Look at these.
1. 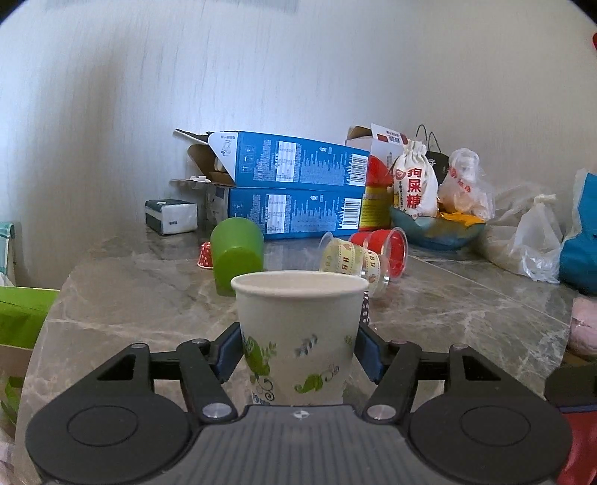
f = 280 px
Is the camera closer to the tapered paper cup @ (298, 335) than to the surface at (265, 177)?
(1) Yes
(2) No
1

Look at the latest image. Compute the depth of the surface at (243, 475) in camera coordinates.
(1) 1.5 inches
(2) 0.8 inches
1

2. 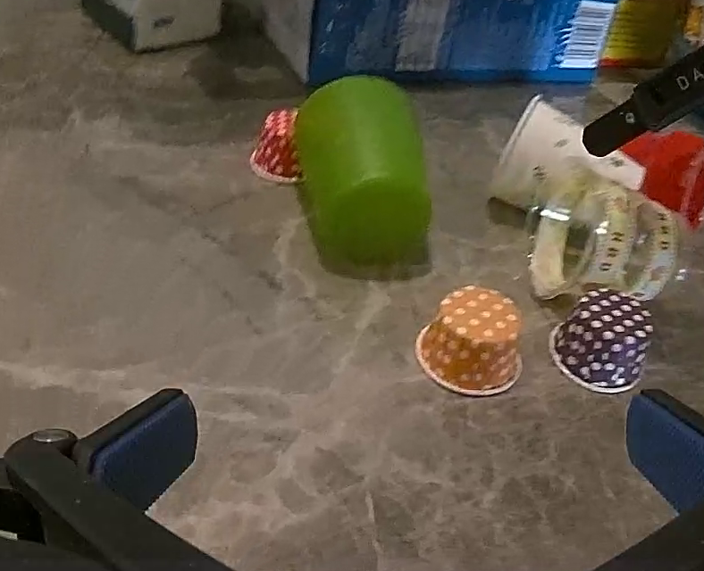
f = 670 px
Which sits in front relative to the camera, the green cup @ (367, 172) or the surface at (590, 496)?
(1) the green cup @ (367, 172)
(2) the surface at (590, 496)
2

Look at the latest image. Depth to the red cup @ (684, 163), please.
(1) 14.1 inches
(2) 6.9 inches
1

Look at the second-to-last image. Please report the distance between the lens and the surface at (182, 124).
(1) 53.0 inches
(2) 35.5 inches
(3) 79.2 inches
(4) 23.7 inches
4

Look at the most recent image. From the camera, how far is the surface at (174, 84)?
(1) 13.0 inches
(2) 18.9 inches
2

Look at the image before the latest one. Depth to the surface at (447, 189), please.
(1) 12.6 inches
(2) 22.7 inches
2

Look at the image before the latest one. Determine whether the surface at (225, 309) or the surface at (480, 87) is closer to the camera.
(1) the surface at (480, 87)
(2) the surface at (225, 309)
2

